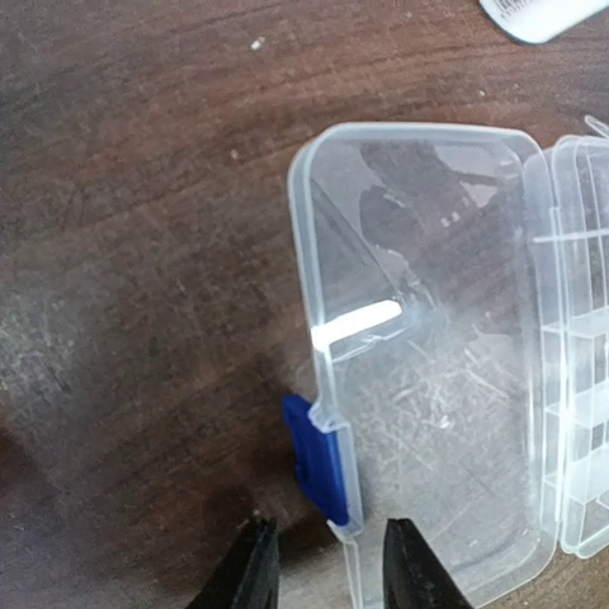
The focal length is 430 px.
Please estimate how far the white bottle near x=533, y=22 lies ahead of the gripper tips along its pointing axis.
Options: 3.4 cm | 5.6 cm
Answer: 5.6 cm
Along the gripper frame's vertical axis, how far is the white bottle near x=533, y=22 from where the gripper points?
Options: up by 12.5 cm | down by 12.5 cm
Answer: up by 12.5 cm
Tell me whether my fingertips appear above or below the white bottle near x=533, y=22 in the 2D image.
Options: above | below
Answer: below
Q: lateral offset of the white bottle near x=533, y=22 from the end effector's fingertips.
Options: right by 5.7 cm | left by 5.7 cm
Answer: right by 5.7 cm
